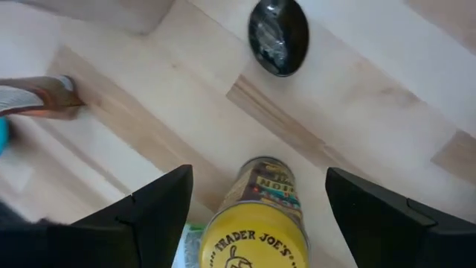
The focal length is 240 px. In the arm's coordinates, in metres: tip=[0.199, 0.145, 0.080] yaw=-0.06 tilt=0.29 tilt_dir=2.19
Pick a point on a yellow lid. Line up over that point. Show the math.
Yellow lid: at (253, 238)
Going straight down, the gripper lands at: (272, 142)
Gap right in the picture ~ -0.002 m
Gap up in the picture ~ -0.023 m
Picture right, in the arm's axes = (cos(yaw), sin(yaw)) = (cos(-0.06), sin(-0.06)) = (0.998, -0.060)
Picture up, in the arm's axes = (-sin(yaw), cos(yaw)) = (0.060, 0.998)
Move = gap right * picture right + gap up * picture up = -0.002 * (0.998, -0.060) + (-0.023) * (0.060, 0.998) = (-0.003, -0.023) m
Goal = tip + move = (0.199, 0.145) + (-0.003, -0.023) = (0.196, 0.122) m
Distance to move = sqrt((-0.003)**2 + (-0.023)**2) = 0.023 m
Already lined up (within 0.02 m)? 0.023 >= 0.02, so no
